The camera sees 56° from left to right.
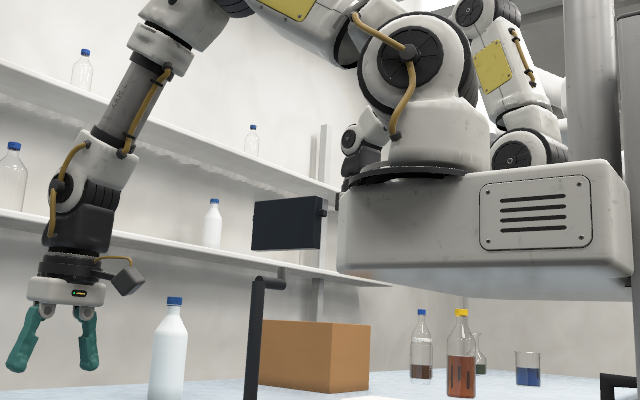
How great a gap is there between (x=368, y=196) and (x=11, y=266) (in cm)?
212.4

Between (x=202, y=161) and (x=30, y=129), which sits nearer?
(x=30, y=129)

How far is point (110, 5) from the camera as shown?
2.733 meters

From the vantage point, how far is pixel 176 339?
1512mm

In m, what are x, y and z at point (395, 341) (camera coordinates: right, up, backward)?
(0.586, -1.098, -4.640)

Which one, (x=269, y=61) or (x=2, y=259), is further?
(x=269, y=61)

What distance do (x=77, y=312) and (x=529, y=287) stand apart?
51.4 cm

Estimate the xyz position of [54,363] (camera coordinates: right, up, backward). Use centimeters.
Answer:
(-105.8, -65.2, -238.2)

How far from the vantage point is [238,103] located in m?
3.386

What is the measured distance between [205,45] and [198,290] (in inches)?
96.76

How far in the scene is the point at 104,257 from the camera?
2.235 ft

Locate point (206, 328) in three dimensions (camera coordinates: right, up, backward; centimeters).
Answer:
(-58.0, -65.7, -305.5)

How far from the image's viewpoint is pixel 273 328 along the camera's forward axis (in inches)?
80.97

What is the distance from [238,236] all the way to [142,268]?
2.176 feet

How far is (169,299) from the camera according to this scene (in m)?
1.552

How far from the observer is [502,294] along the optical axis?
2.518 ft

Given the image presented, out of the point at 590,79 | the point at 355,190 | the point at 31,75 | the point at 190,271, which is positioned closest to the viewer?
the point at 355,190

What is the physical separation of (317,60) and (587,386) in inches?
100.67

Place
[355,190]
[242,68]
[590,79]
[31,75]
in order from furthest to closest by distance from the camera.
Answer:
[242,68] → [31,75] → [590,79] → [355,190]

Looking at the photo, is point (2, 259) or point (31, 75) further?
point (2, 259)

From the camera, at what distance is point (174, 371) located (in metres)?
1.498

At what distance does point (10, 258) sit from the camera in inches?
89.48

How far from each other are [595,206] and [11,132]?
235.4cm
